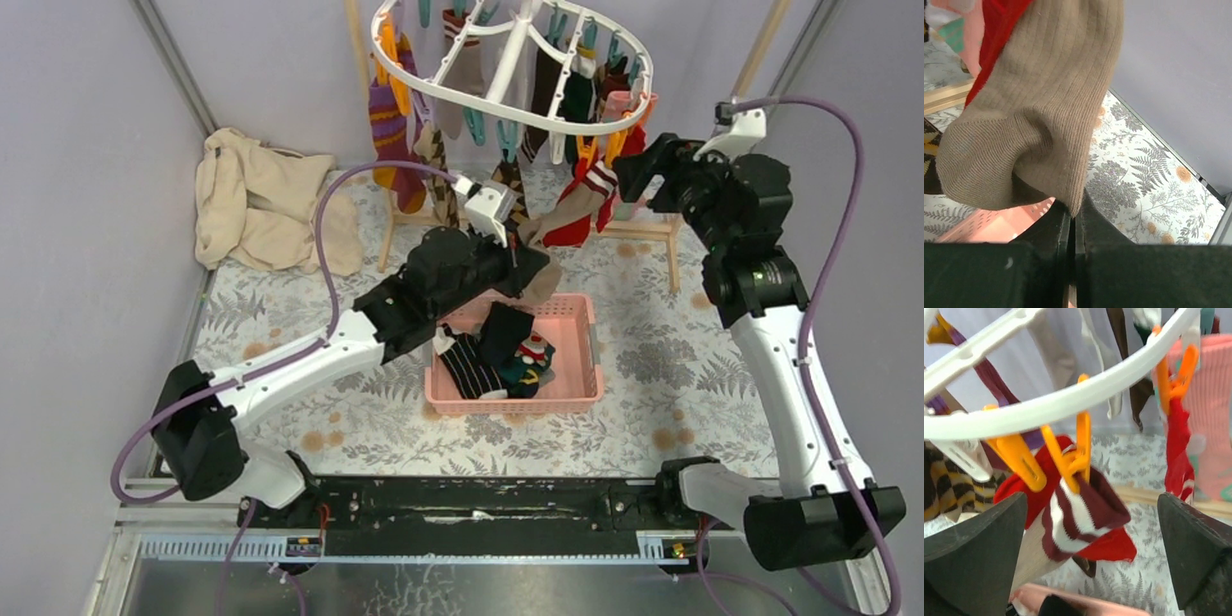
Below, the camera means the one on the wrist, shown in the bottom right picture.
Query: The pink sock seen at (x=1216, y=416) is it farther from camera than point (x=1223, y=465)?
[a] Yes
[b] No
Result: b
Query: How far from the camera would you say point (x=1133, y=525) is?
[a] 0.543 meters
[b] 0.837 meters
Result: a
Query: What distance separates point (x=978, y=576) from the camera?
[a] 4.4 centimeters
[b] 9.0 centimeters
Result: b
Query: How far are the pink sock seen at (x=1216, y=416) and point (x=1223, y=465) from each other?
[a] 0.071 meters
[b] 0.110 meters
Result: b
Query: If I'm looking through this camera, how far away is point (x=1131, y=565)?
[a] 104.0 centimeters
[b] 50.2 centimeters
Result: b
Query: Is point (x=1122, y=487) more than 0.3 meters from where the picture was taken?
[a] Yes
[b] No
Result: a
